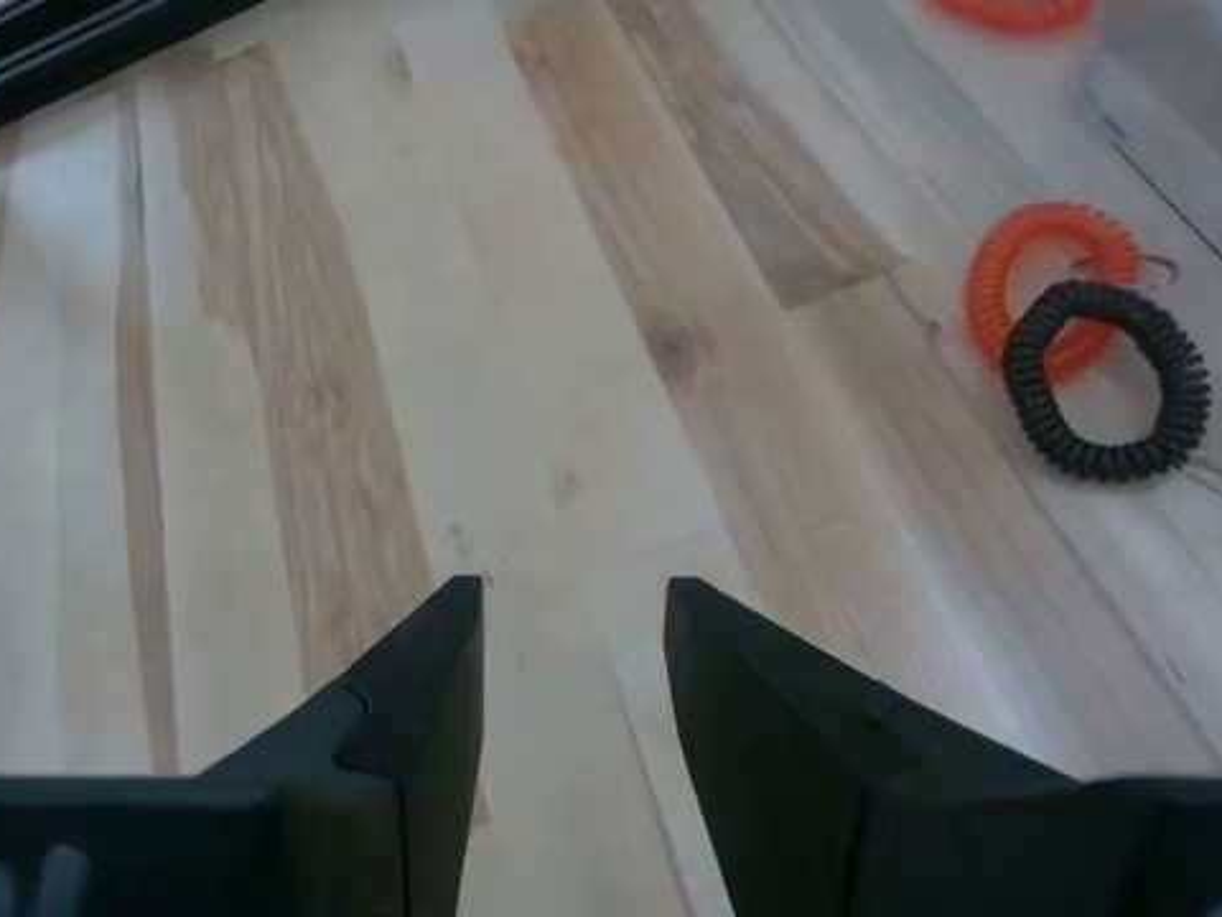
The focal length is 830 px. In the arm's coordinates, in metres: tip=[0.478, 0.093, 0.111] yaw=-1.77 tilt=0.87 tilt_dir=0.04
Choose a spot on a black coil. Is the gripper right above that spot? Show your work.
Black coil: pixel (1108, 304)
Where the gripper would land: (665, 746)
Offset right in the image ~ 0.126 m
Offset up in the image ~ 0.103 m
Image right, in the arm's axes = (cos(yaw), sin(yaw)) = (cos(-1.77), sin(-1.77)) = (-0.198, -0.980)
Image up, in the arm's axes = (-sin(yaw), cos(yaw)) = (0.980, -0.198)
Move = offset right * image right + offset up * image up = 0.126 * (-0.198, -0.980) + 0.103 * (0.980, -0.198) = (0.076, -0.144) m
Target = tip + move = (0.478, 0.093) + (0.076, -0.144) = (0.554, -0.051) m
Distance to move = sqrt(0.076**2 + (-0.144)**2) = 0.163 m
Lined up (within 0.02 m)? 0.163 >= 0.02, so no
